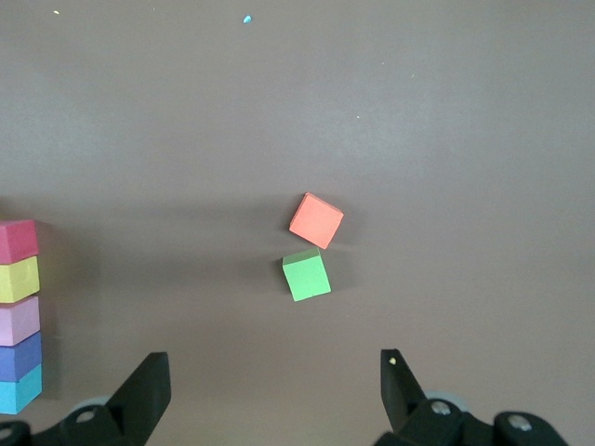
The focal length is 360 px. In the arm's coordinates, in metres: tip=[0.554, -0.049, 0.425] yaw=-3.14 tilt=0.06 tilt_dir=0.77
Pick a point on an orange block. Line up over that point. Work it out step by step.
Orange block: at (317, 218)
Spot straight below the gripper: (300, 225)
Error right in the picture: about 0.024 m
Error up in the picture: about 0.010 m
Picture right, in the arm's axes = (cos(yaw), sin(yaw)) = (cos(-3.14), sin(-3.14)) = (-1.000, -0.002)
Picture up, in the arm's axes = (-sin(yaw), cos(yaw)) = (0.002, -1.000)
Move = error right * picture right + error up * picture up = 0.024 * (-1.000, -0.002) + 0.010 * (0.002, -1.000) = (-0.024, -0.010) m
Goal = tip + move = (0.554, -0.049) + (-0.024, -0.010) = (0.530, -0.059) m
Length of the move = sqrt((-0.024)^2 + (-0.010)^2) = 0.026 m
Lined up before moving (within 0.02 m)? 0.026 >= 0.02, so no
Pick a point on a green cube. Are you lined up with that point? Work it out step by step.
Green cube: at (304, 269)
Spot straight below the gripper: (300, 225)
Error right in the picture: about 0.005 m
Error up in the picture: about -0.067 m
Picture right, in the arm's axes = (cos(yaw), sin(yaw)) = (cos(-3.14), sin(-3.14)) = (-1.000, -0.002)
Picture up, in the arm's axes = (-sin(yaw), cos(yaw)) = (0.002, -1.000)
Move = error right * picture right + error up * picture up = 0.005 * (-1.000, -0.002) + (-0.067) * (0.002, -1.000) = (-0.005, 0.067) m
Goal = tip + move = (0.554, -0.049) + (-0.005, 0.067) = (0.549, 0.018) m
Length of the move = sqrt((-0.005)^2 + 0.067^2) = 0.067 m
Lined up (within 0.02 m)? 0.067 >= 0.02, so no
